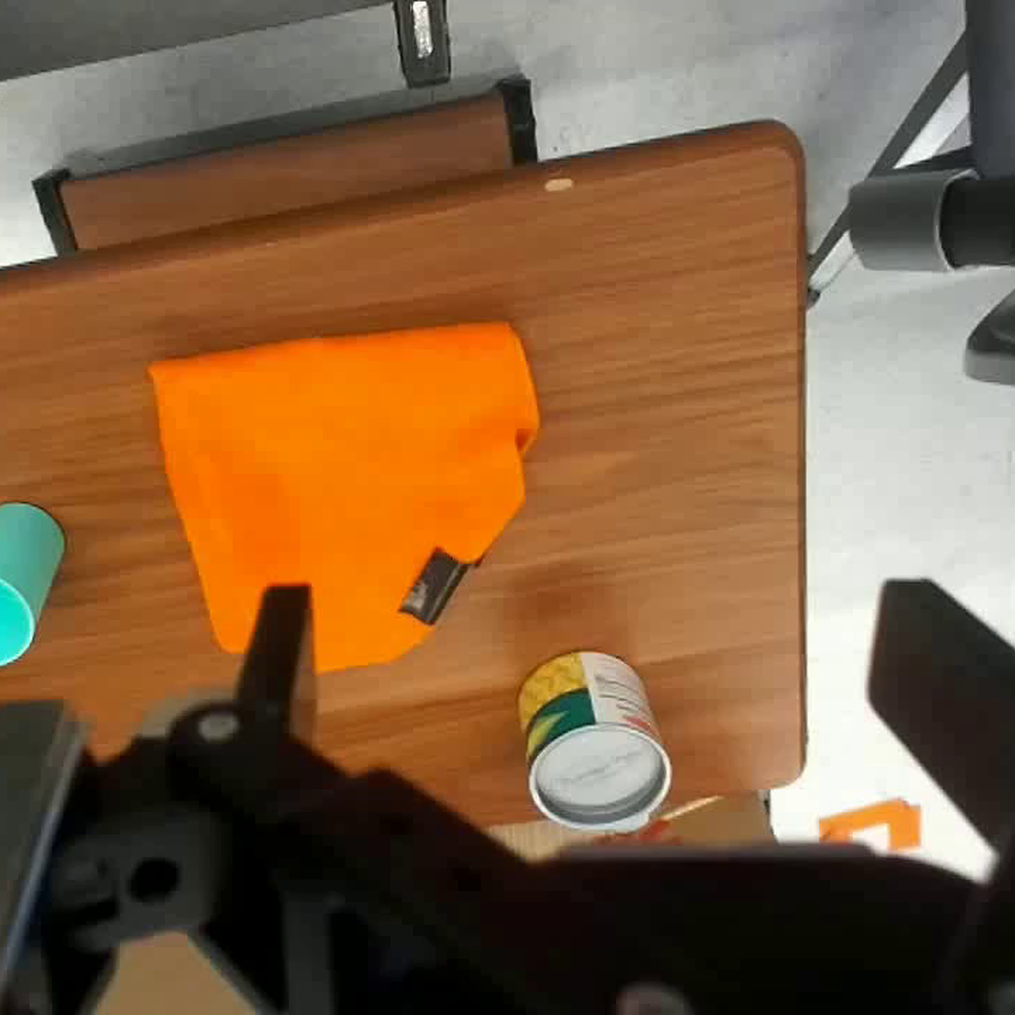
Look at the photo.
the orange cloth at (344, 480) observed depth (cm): 46.1
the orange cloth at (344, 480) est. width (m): 0.157
